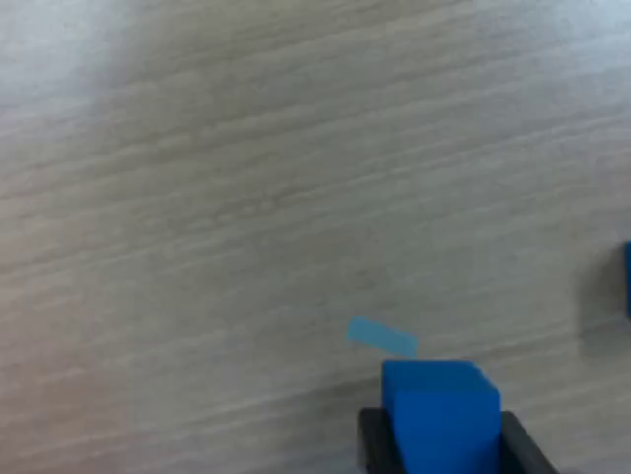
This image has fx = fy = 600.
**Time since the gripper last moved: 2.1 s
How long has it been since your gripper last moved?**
2.1 seconds

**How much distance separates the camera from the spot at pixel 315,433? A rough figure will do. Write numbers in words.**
one hundred ninety-two millimetres

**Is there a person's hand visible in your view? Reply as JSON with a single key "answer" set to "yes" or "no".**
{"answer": "no"}

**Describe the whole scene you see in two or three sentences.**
I am looking down at a greyish-brown surface with a streaky grain. A blue block sits between my dark gripper fingers at the bottom of the view, with a flat light-blue strip just beyond it. Part of another blue object shows at the right edge.

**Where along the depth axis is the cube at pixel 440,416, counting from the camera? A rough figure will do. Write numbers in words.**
one hundred thirty-nine millimetres

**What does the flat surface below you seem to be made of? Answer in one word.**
Wood

